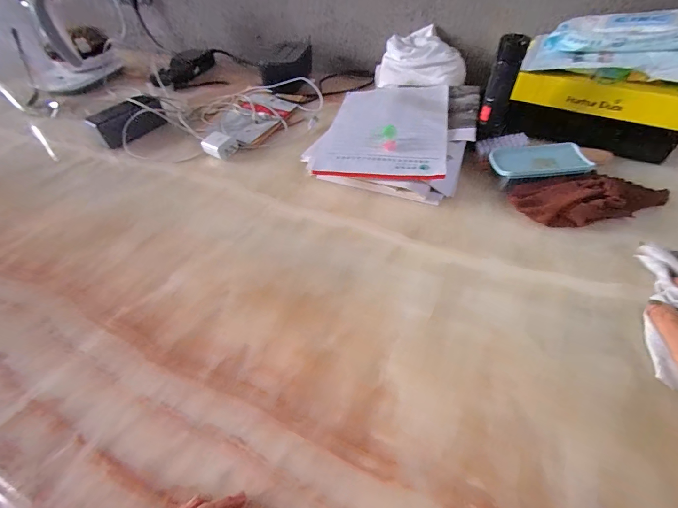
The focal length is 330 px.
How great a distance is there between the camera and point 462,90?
58.7 centimetres

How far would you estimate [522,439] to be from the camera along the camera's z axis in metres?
0.270

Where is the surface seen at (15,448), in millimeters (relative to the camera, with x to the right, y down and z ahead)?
(-285, 172, 288)

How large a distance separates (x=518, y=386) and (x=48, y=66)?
1.162 metres

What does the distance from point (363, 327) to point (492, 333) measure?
0.129 m

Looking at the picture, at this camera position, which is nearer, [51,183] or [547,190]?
[547,190]

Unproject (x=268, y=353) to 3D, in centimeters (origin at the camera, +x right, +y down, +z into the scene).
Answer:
(-7.2, 10.2, 33.3)

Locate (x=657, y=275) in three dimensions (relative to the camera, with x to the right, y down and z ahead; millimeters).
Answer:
(346, 23, 354)

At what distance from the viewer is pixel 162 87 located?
29.94 inches

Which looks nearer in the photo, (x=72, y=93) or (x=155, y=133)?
(x=155, y=133)

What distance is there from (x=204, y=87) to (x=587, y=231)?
34.44 inches

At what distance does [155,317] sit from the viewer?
369mm

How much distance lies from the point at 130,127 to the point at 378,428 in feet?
2.188

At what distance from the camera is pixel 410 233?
0.434 metres

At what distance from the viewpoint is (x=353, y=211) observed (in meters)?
0.475

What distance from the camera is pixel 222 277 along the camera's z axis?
1.304 feet

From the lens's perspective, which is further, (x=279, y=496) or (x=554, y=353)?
(x=554, y=353)

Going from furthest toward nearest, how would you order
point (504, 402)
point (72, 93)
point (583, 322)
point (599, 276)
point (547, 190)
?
point (72, 93) → point (547, 190) → point (599, 276) → point (583, 322) → point (504, 402)

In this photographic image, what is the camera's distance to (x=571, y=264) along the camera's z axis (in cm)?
37.9

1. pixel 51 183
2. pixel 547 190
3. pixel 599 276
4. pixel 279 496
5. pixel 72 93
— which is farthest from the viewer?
pixel 72 93

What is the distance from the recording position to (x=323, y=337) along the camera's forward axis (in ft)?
1.114

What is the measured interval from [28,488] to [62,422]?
0.050 m

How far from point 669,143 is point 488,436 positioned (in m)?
0.504
